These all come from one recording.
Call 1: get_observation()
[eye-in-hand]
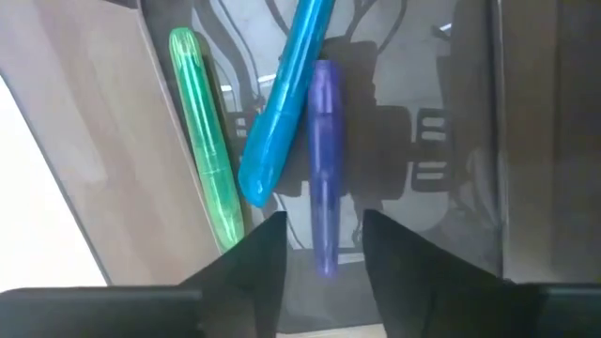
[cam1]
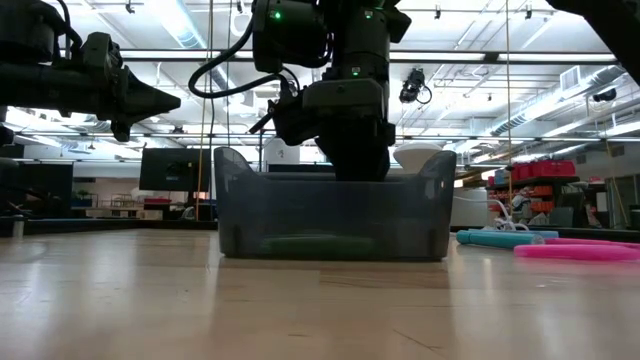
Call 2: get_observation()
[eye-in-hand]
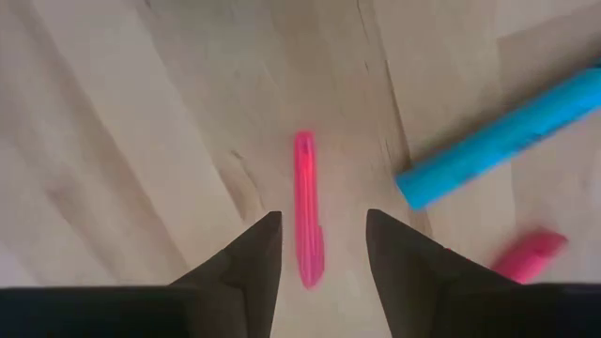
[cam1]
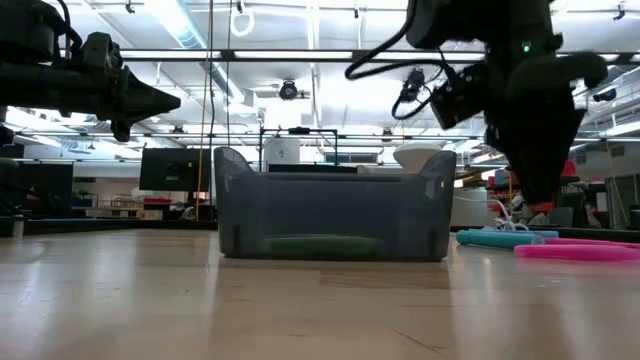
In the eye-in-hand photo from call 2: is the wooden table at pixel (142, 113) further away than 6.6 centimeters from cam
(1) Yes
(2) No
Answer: 1
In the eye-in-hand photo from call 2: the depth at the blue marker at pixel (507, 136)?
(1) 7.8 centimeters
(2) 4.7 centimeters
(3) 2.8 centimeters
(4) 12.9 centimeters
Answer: 4
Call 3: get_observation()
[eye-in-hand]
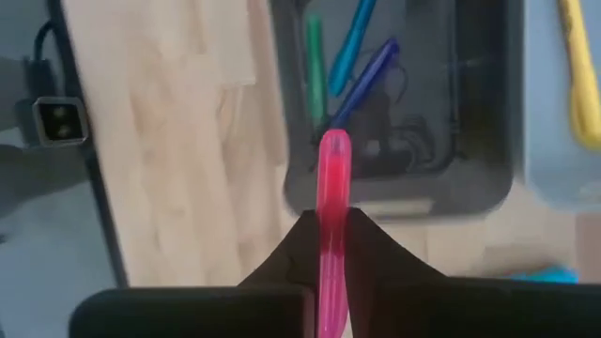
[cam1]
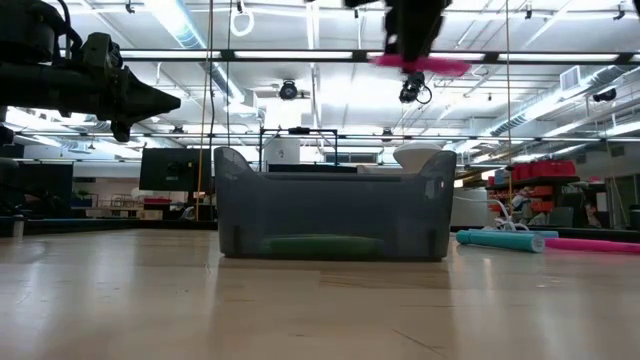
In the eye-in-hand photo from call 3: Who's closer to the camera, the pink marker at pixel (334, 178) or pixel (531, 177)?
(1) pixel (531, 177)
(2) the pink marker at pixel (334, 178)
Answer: 2
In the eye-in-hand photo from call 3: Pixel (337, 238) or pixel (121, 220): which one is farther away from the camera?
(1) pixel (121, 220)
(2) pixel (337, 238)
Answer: 1
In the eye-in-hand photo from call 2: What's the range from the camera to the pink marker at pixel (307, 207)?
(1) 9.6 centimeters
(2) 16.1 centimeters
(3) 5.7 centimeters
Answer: 2
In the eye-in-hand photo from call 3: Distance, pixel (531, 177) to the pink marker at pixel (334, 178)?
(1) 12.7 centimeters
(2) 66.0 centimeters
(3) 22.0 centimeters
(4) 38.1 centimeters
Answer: 3
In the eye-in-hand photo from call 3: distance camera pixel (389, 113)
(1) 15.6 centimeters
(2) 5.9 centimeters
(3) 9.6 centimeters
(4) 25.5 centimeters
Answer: 4
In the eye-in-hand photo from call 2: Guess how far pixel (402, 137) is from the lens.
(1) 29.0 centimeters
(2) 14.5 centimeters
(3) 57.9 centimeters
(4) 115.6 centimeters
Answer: 2
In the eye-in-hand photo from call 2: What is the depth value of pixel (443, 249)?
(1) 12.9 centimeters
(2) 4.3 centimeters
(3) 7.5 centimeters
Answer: 3
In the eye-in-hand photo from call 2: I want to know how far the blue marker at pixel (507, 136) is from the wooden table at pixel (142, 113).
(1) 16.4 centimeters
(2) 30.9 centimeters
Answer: 1
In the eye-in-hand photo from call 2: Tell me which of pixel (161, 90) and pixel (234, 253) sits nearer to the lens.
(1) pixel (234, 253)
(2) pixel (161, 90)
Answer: 1
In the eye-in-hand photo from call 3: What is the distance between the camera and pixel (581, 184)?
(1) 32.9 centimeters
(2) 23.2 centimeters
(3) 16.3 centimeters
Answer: 2
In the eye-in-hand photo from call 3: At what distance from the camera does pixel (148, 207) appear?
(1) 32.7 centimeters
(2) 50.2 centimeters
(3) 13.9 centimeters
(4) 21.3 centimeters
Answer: 1
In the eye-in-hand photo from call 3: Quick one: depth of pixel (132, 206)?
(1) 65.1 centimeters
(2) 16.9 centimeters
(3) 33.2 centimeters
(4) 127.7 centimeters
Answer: 3
